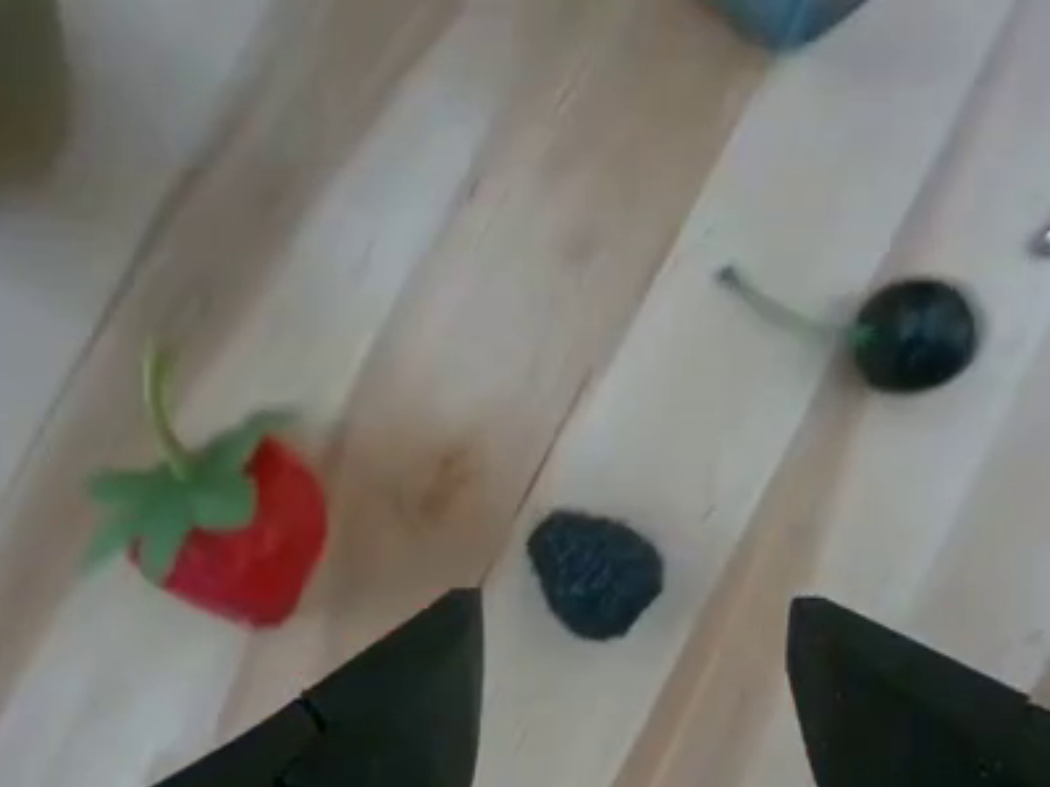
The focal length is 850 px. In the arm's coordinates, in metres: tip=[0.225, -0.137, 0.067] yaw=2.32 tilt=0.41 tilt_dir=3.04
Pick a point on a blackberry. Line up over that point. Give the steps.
Blackberry: pixel (594, 570)
Where the gripper would land: (511, 550)
Gap right in the picture ≈ 0.014 m
Gap up in the picture ≈ -0.004 m
Picture right, in the arm's axes = (cos(yaw), sin(yaw)) = (cos(2.32), sin(2.32)) = (-0.681, 0.732)
Picture up, in the arm's axes = (-sin(yaw), cos(yaw)) = (-0.732, -0.681)
Move = gap right × picture right + gap up × picture up = 0.014 × (-0.681, 0.732) + (-0.004) × (-0.732, -0.681) = (-0.007, 0.013) m
Goal = tip + move = (0.225, -0.137) + (-0.007, 0.013) = (0.218, -0.124) m
Length of the move = √((-0.007)² + 0.013²) = 0.015 m
Lined up before moving (within 0.02 m)? 0.015 < 0.02, so yes
